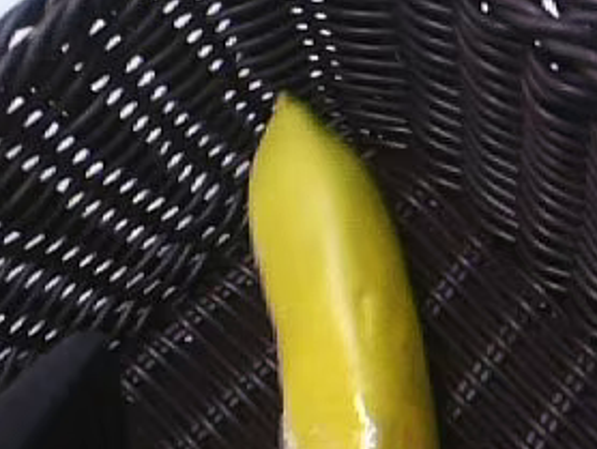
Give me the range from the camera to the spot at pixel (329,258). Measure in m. 0.253 m.
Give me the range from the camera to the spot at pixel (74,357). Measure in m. 0.113 m.
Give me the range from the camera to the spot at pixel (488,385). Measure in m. 0.259 m.
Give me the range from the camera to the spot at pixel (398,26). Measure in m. 0.249 m.
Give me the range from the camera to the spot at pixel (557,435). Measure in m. 0.249 m.
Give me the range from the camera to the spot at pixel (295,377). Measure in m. 0.248 m.
